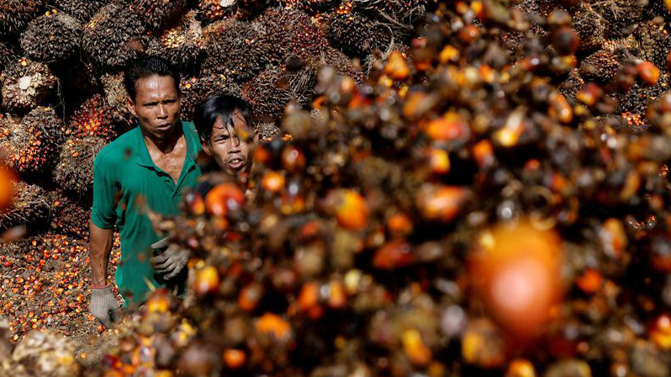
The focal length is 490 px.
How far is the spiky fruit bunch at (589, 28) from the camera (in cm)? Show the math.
Opposite edges: (586, 4), (586, 50)
True size ≈ 37.5 cm
Apparent size = 50 − 4 = 46 px
Distance from the camera = focal length × true size / apparent size = 490 × 37.5 / 46 = 399.5 cm
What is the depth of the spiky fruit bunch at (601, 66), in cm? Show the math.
Opposite edges: (580, 66), (622, 66)
True size ≈ 33.5 cm
Apparent size = 622 − 580 = 42 px
Distance from the camera = focal length × true size / apparent size = 490 × 33.5 / 42 = 390.8 cm
